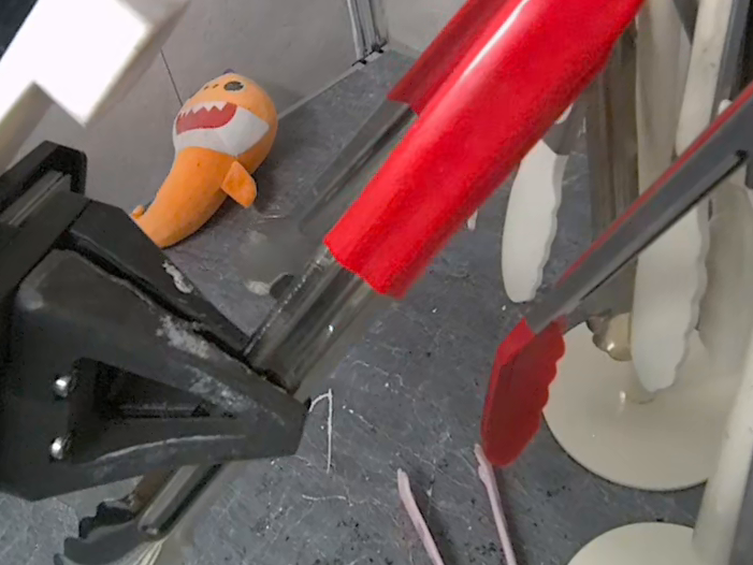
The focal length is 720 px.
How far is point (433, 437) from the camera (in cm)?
52.7
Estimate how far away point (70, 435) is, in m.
0.19
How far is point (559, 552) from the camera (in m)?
0.45
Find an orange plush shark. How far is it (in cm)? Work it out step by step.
Position in the image: (230, 113)
Edges: (175, 150), (255, 185)
Apparent size = √((255 - 175)² + (185 - 150)²) = 87 px
True size ≈ 8.7 cm
Depth = focal length · true size / apparent size = 720 · 8.7 / 87 = 72.0 cm
